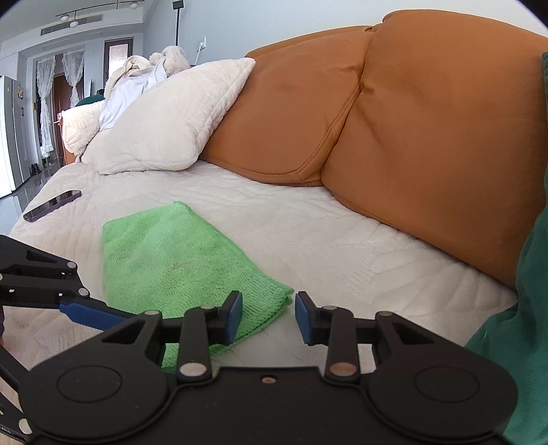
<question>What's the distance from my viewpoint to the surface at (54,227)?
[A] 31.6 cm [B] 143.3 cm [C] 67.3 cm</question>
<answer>[A] 31.6 cm</answer>
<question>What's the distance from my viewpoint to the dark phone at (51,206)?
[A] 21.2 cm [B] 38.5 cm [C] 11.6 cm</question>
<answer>[B] 38.5 cm</answer>
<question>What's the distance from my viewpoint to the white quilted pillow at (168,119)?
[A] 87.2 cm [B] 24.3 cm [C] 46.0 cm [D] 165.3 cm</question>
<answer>[C] 46.0 cm</answer>
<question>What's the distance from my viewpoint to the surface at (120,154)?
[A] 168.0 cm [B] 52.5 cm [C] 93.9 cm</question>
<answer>[B] 52.5 cm</answer>
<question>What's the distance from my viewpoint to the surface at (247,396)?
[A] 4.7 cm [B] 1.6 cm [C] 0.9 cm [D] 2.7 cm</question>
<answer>[A] 4.7 cm</answer>
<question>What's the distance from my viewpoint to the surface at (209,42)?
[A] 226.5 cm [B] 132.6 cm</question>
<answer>[B] 132.6 cm</answer>
